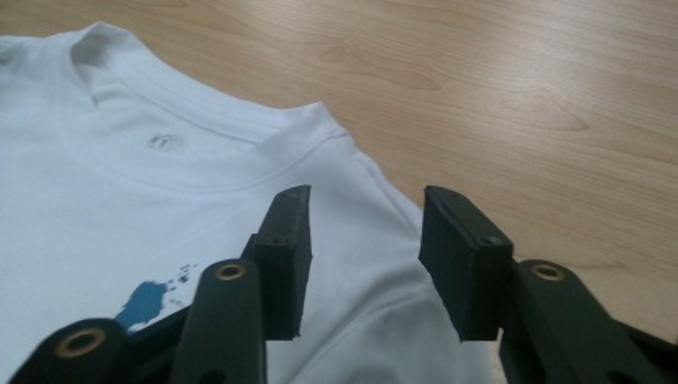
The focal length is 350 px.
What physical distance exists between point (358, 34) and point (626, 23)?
14.6 centimetres

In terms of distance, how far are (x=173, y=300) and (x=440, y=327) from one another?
3.60 inches

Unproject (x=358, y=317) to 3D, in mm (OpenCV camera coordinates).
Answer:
(6, 34, 93)

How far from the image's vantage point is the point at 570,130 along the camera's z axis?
15.4 centimetres

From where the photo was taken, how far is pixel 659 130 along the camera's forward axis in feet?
0.499

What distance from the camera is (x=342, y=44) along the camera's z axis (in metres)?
0.191

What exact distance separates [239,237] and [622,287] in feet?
0.453

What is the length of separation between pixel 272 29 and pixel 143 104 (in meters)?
0.082

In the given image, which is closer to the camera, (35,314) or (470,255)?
(470,255)

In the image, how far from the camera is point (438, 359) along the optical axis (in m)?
0.088

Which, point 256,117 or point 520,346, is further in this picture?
point 256,117

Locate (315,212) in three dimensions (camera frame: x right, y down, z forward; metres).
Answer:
(-0.009, 0.008, 0.132)

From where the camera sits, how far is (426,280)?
0.097 metres

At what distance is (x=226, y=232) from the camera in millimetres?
136

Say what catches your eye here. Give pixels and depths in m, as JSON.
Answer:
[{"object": "shirt", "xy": [120, 199], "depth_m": 0.145}]

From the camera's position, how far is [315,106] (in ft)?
0.542

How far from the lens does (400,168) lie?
14.7 cm

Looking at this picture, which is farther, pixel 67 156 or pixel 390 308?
pixel 67 156
